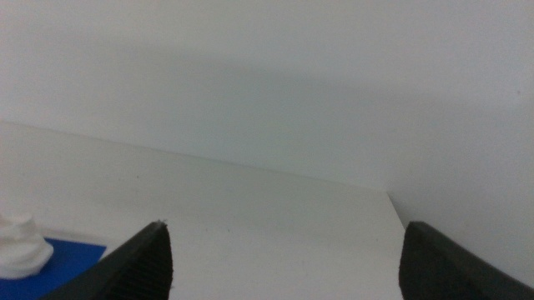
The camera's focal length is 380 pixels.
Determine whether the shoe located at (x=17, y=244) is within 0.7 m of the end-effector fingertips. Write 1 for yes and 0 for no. 1
